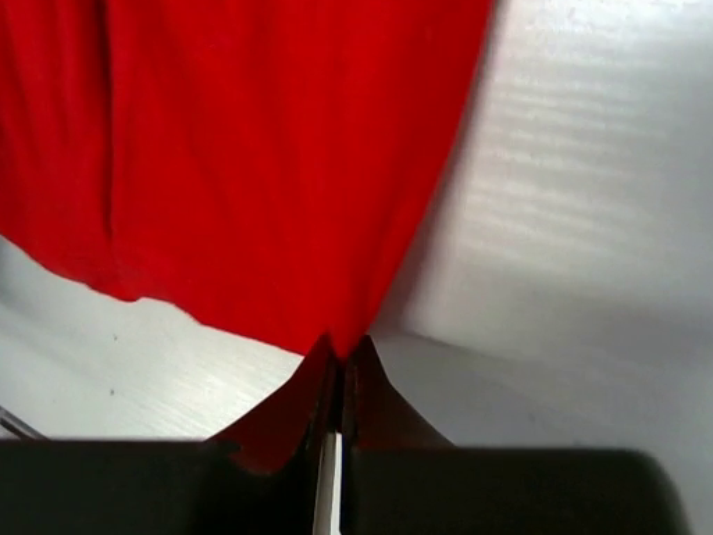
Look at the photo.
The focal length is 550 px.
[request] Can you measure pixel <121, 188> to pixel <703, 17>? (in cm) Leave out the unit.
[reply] 16.1
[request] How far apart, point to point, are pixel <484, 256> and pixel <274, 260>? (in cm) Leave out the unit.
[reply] 5.9
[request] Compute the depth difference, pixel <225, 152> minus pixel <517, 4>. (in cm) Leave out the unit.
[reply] 4.5
